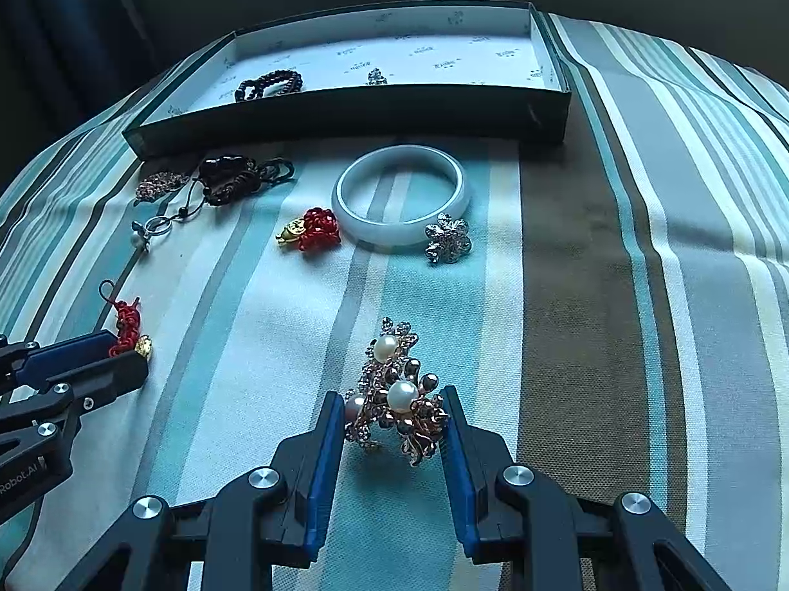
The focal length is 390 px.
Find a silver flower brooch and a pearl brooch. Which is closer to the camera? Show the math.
Silver flower brooch: at (449, 239), depth ≈ 16.5 cm
Pearl brooch: at (397, 396), depth ≈ 10.7 cm
Depths: 10.7 < 16.5
Closer to the camera: pearl brooch
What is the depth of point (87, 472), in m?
0.135
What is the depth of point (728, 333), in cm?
12.6
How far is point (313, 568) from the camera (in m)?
0.109
